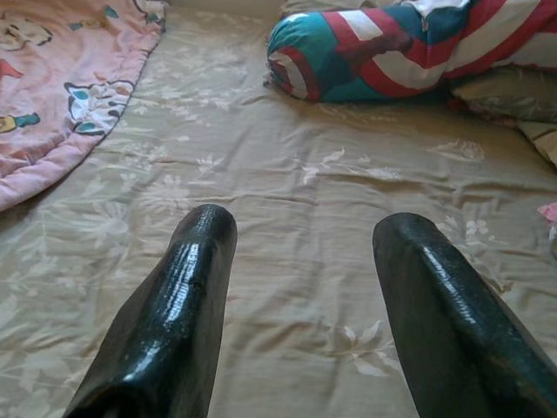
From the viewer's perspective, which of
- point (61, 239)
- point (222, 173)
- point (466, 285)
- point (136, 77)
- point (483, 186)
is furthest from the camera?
point (136, 77)

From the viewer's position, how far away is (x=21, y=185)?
48.1cm

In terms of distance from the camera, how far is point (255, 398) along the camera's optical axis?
0.355m

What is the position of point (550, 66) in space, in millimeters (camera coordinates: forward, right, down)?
(751, 587, -304)

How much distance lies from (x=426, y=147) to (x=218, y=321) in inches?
30.48

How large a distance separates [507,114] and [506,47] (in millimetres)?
187

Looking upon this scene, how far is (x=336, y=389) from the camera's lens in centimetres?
37.4

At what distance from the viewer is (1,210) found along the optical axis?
45.0 centimetres

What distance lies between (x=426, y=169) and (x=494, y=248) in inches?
8.01

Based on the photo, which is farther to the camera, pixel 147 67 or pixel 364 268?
pixel 147 67

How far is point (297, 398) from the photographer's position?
36.1cm

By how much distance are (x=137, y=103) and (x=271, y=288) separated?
50.4 cm

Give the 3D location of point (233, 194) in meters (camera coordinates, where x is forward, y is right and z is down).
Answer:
(0.575, -0.075, -0.021)

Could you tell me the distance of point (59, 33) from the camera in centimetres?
85.5

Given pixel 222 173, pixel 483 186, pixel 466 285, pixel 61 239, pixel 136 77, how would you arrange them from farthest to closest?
pixel 136 77 > pixel 483 186 > pixel 222 173 > pixel 61 239 > pixel 466 285

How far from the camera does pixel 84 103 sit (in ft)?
2.186

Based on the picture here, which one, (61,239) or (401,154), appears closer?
(61,239)

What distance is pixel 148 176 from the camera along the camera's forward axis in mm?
575

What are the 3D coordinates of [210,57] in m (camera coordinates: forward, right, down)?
(0.939, -0.186, -0.404)

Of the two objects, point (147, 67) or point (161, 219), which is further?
point (147, 67)

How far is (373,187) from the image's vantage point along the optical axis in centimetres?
64.3

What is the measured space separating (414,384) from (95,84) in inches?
32.13

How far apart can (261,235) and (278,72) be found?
45.1 centimetres
